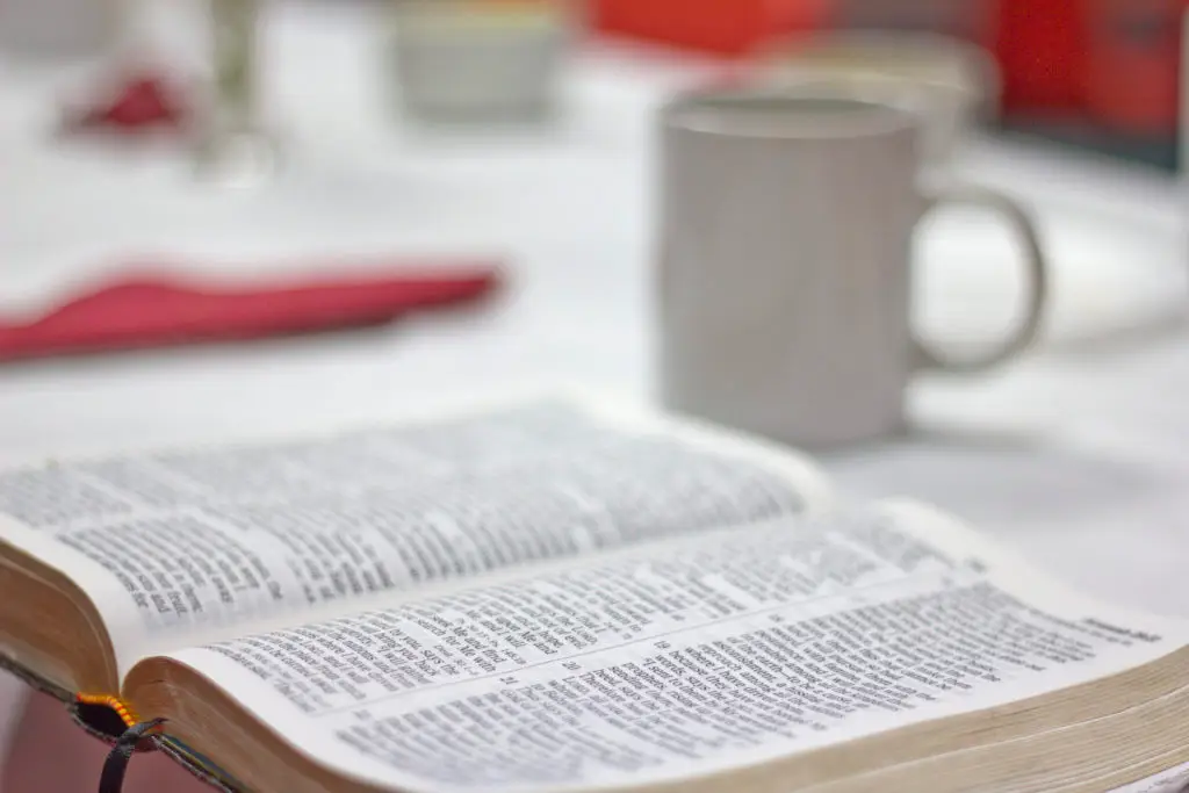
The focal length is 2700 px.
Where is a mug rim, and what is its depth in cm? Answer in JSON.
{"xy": [780, 102], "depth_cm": 87.8}
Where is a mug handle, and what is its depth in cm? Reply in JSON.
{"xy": [1032, 273], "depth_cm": 84.2}
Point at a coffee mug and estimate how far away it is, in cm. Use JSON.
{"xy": [800, 262], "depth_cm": 81.9}
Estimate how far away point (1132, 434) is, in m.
0.860
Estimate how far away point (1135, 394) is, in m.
0.904
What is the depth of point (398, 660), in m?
0.625
